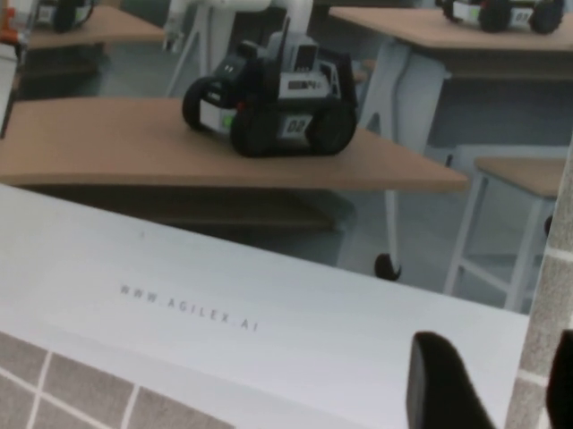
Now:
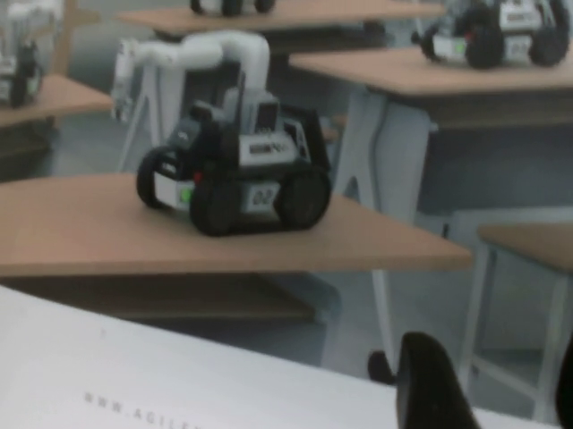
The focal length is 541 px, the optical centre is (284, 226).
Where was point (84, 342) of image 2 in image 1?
[125, 242]
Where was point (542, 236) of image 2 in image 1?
[526, 170]
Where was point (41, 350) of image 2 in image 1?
[83, 248]
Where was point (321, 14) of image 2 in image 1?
out of view
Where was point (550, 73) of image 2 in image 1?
[545, 39]
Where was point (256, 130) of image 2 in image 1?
[295, 69]
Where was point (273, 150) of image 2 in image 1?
[309, 87]
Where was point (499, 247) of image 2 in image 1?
[490, 175]
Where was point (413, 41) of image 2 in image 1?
[436, 4]
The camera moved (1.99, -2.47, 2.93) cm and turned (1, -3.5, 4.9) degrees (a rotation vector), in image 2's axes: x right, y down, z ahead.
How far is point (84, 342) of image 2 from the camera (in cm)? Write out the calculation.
Match in image 1: (125, 242)
Lens distortion: small
Corrected for the turn = (125, 242) rotated by (-1, 3.5, -4.9) degrees = (162, 263)
Disparity in y = 263 − 342 = -79 px
Pixels from centre = 263 − 226 = 37 px
Depth = (focal length × move down − pixels from centre × move ahead) ÷ disparity = (541 × (-2.47) − 37 × 2.93) ÷ (-79) = (-1336.27 − 108.41) ÷ (-79) = -1444.68 ÷ (-79) = 18.3 cm
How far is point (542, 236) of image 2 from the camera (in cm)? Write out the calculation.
Match in image 1: (526, 170)
Lens distortion: small
Corrected for the turn = (526, 170) rotated by (-1, 3.5, -4.9) degrees = (561, 156)
Disparity in y = 156 − 236 = -80 px
Pixels from centre = 156 − 226 = -70 px
Depth = (focal length × move down − pixels from centre × move ahead) ÷ disparity = (541 × (-2.47) − (-70) × 2.93) ÷ (-80) = (-1336.27 − (-205.1)) ÷ (-80) = -1131.17 ÷ (-80) = 14.1 cm
